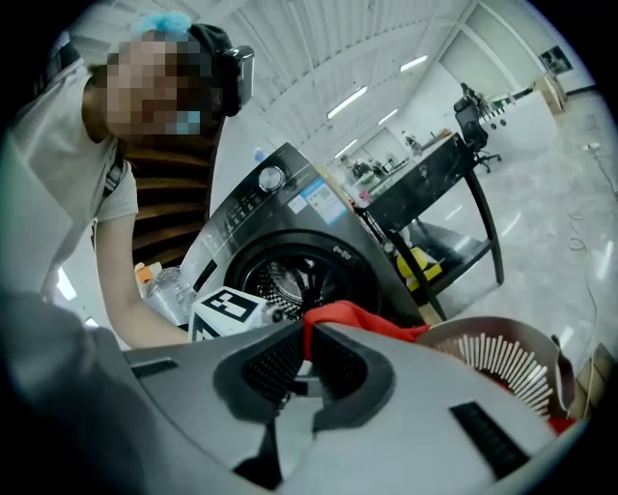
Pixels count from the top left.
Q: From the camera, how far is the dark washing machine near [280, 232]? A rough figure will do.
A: 14 inches
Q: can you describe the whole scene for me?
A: it's a fisheye view of a bright indoor space with a shiny floor and strip lights on the ceiling. a person in a white t-shirt is leaning in on the left near a dark front-loading washer, with a slatted basket and some red fabric close to the gripper. behind that there's a black table and an office chair.
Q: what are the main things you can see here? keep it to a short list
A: washing machine, basket, red cloth, person, black table, office chair, gripper
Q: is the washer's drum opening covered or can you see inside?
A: you can see inside to the metal drum.
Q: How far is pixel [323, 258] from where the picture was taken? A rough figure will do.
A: 15 inches
